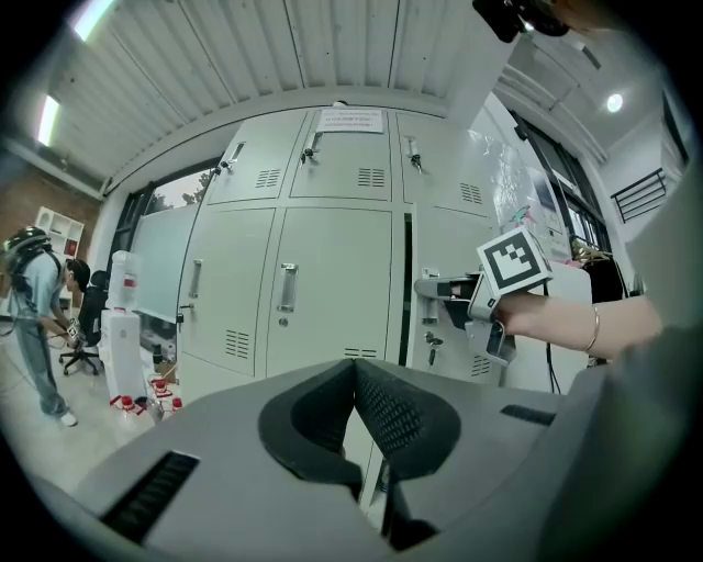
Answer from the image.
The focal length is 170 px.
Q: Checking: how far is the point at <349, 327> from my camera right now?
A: 34.7 centimetres
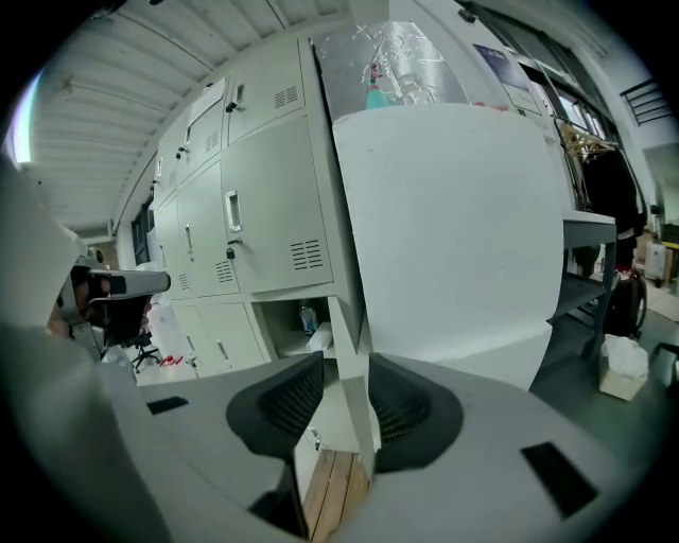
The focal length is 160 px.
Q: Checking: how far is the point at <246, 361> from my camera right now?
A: 51.5 centimetres
